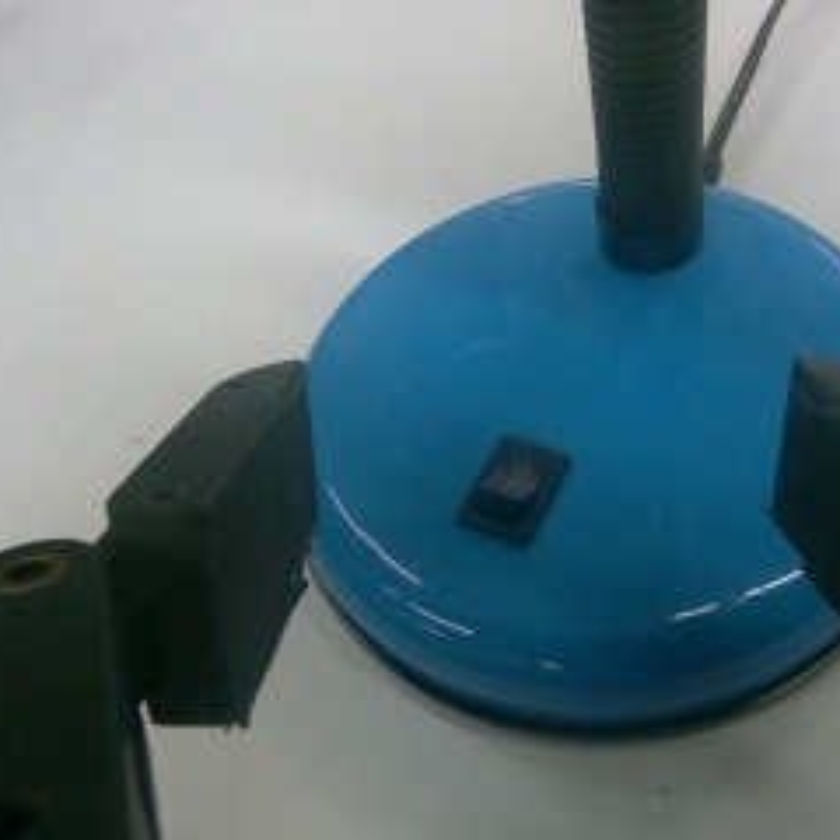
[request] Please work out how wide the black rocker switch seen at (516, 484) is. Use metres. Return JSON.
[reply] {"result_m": 0.015}
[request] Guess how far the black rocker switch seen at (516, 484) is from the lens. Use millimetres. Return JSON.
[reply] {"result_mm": 145}
